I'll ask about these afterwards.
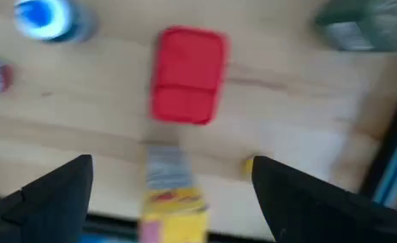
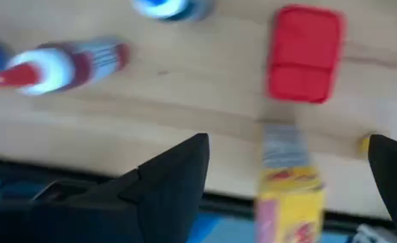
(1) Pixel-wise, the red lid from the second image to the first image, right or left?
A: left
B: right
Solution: A
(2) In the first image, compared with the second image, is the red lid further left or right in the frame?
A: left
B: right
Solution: A
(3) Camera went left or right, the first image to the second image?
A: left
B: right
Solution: A
